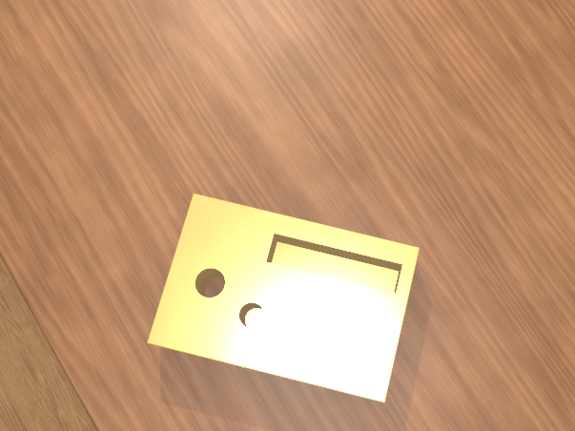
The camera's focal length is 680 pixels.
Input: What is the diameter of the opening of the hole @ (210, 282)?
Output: ~2 cm
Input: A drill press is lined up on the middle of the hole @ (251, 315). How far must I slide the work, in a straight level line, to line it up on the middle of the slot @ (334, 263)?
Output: ~6 cm
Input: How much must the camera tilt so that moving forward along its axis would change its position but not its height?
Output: ~75°
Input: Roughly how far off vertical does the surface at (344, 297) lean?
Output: ~90°
